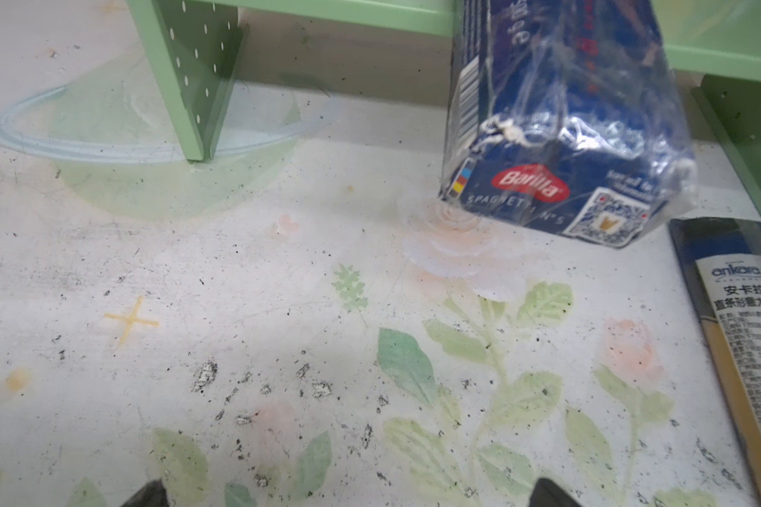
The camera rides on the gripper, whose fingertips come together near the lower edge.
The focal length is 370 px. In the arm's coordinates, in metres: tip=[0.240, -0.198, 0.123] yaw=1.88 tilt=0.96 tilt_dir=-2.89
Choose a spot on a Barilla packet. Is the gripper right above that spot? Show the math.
Barilla packet: pixel (568, 156)
Where the gripper would land: (336, 504)
Offset right in the picture ≈ 0.061 m
Offset up in the picture ≈ 0.086 m
Picture right, in the arm's axes = (cos(yaw), sin(yaw)) = (cos(1.88), sin(1.88)) = (-0.304, 0.953)
Picture up, in the arm's axes = (-sin(yaw), cos(yaw)) = (-0.953, -0.304)
Move = offset right × picture right + offset up × picture up = 0.061 × (-0.304, 0.953) + 0.086 × (-0.953, -0.304) = (-0.101, 0.032) m
Target = tip + move = (0.240, -0.198) + (-0.101, 0.032) = (0.139, -0.166) m
Length of the move = √((-0.101)² + 0.032²) = 0.106 m
Lined up (within 0.02 m)? 0.106 ≥ 0.02, so no
